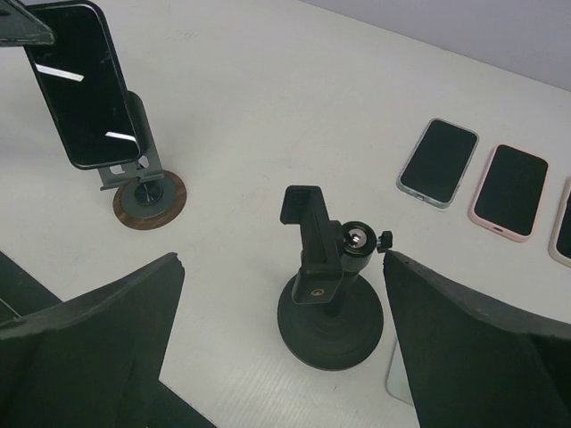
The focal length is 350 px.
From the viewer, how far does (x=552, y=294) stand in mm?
390

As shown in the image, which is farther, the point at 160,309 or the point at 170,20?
the point at 170,20

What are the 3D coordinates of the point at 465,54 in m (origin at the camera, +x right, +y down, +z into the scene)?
(0.328, -0.301, 0.632)

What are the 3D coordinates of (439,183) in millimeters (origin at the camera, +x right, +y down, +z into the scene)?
(204, -48, 464)

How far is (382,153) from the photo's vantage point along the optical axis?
0.501m

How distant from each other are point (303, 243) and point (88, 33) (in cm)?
27.7

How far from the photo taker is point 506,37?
0.577 metres

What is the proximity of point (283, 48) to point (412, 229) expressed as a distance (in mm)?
417

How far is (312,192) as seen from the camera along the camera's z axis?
0.230 m

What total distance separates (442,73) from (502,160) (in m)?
0.210

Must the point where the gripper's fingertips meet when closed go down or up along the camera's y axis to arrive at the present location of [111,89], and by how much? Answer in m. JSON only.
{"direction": "up", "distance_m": 0.143}

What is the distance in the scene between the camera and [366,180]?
1.560 ft

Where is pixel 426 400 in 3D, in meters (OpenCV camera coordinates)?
(0.043, 0.056, 0.106)

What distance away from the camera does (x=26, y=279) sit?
1.295 feet

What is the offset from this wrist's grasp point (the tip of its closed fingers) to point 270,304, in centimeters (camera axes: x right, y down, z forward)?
(-1.6, 7.7, 23.3)

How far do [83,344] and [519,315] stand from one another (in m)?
0.100

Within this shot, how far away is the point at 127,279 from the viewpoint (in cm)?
11.0

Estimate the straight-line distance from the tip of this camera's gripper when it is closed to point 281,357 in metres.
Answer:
0.239

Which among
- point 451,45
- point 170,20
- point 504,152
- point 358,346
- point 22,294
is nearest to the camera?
point 358,346

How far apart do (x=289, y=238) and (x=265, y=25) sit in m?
0.477

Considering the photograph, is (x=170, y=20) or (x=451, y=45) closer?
(x=451, y=45)

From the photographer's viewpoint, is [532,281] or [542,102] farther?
[542,102]

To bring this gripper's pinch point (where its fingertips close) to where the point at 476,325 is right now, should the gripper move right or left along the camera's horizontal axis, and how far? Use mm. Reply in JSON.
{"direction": "right", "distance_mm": 44}

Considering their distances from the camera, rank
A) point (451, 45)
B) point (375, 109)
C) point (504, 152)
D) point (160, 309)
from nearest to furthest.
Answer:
point (160, 309)
point (504, 152)
point (375, 109)
point (451, 45)

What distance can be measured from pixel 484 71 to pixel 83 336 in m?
0.717

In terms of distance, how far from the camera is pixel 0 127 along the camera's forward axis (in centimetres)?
52.3

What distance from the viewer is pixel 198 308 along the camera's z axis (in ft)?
1.244
